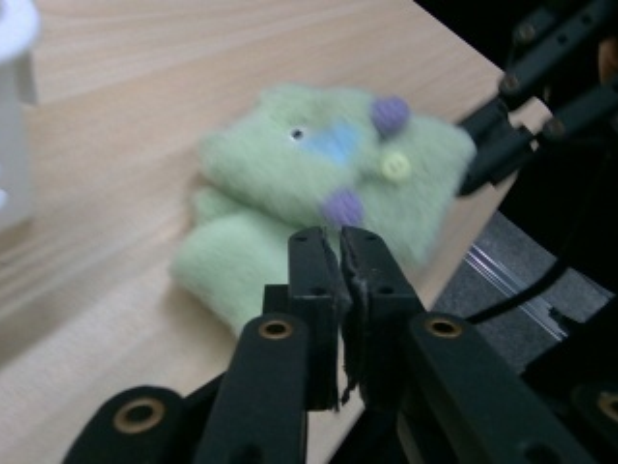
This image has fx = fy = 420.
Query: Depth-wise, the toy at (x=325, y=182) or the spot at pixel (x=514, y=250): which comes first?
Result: The toy at (x=325, y=182) is closer to the camera.
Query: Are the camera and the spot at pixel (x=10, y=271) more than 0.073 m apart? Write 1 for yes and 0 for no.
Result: 1
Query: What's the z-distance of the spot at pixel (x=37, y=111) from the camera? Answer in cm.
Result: Roughly 18.2 cm from the viewpoint.
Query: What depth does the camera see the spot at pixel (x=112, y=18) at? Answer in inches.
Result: 9.3 in, roughly.
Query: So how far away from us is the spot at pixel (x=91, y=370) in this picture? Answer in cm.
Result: About 13.5 cm.
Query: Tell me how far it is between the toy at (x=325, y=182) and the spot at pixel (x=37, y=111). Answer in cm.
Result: The distance is about 13.7 cm.
